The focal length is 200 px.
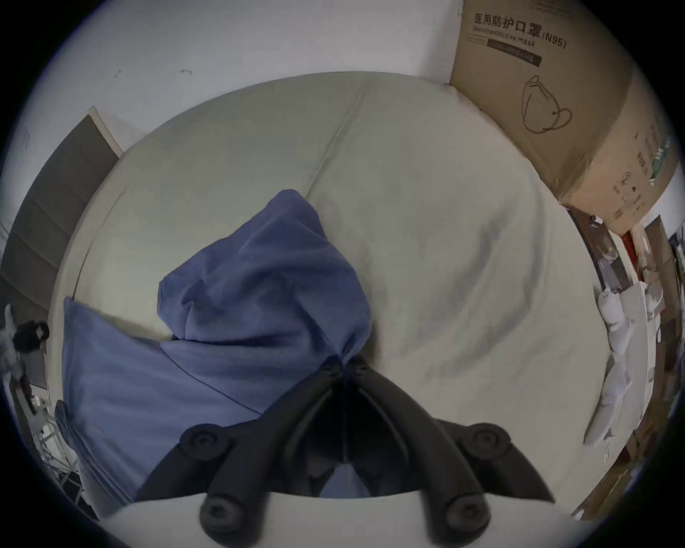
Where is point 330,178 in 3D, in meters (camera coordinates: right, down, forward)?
(-0.012, -0.096, 0.187)

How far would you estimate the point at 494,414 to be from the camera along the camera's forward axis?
9.8 centimetres

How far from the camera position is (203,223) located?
0.572 ft

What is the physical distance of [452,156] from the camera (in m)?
0.205

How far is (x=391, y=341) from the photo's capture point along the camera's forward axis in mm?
126

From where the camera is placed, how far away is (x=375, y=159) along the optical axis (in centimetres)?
19.9

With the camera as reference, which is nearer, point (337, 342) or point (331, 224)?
point (337, 342)

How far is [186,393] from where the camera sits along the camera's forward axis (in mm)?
102

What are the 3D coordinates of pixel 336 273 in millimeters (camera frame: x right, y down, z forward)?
(-4, -1, 128)

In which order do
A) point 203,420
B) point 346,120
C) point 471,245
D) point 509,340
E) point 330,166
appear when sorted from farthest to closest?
point 346,120 > point 330,166 > point 471,245 > point 509,340 > point 203,420

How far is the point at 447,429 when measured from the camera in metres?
0.050

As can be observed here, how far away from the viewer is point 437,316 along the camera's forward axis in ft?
0.428

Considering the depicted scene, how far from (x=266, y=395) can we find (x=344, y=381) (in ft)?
0.184

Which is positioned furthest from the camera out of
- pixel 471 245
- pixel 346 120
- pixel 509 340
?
pixel 346 120

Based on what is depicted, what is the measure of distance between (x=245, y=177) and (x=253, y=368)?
0.200 meters

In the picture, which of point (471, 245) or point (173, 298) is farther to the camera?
point (471, 245)

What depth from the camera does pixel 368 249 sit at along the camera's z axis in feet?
0.503

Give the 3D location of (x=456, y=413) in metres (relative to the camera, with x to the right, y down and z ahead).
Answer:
(0.078, 0.095, 0.103)

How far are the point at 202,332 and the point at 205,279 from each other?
39 millimetres

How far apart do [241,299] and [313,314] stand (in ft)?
0.164

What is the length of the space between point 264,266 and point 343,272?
0.168 ft

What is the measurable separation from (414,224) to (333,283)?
8.9 cm

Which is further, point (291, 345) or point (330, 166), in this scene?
point (330, 166)
